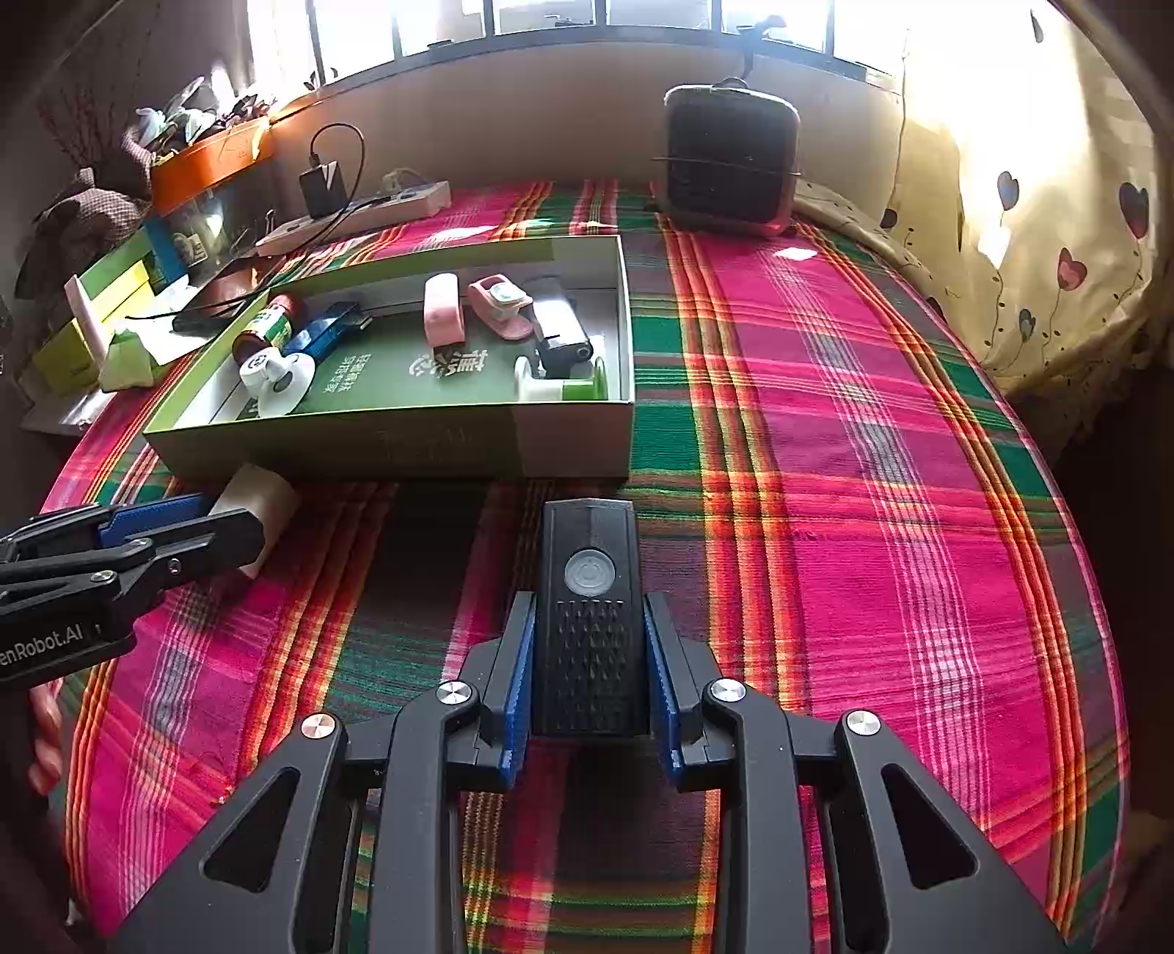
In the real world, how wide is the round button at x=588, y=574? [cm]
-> 1.3 cm.
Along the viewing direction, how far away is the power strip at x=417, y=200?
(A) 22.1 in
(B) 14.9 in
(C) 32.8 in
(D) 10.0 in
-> B
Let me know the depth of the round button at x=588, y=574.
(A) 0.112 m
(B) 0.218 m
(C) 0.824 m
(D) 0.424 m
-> A
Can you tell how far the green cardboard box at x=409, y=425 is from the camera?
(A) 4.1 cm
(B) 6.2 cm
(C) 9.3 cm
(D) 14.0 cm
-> D
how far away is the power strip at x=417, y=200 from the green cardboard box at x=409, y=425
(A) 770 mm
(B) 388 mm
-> B
